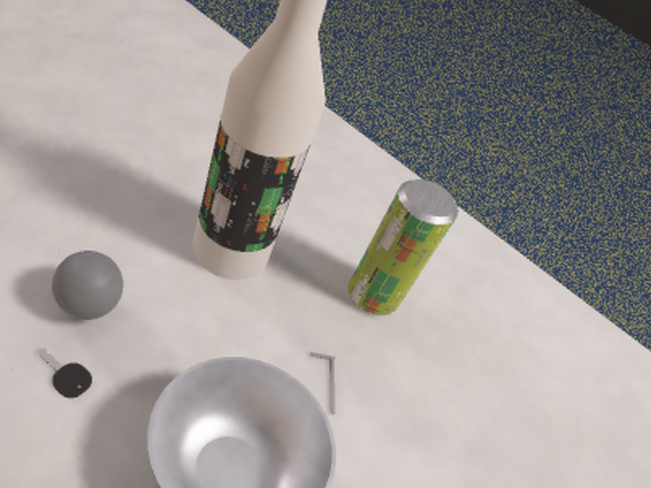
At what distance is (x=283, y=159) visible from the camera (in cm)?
48.3

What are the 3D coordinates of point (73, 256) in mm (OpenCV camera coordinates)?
(-201, 9, 477)

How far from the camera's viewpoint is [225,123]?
479 mm

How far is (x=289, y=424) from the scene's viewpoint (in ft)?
1.541

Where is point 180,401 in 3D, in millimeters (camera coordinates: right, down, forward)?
(-107, 116, 445)

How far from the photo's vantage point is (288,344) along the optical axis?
54.9 centimetres

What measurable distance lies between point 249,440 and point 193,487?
0.058 m

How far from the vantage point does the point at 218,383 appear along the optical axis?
18.30 inches

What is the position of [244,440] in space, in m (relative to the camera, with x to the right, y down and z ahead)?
(-0.062, 0.151, 0.469)

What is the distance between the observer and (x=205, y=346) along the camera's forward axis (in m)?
0.520

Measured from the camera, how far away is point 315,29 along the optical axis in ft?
1.431

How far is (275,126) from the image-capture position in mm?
458

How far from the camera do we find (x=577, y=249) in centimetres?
183.9

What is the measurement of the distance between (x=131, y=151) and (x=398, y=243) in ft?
1.028
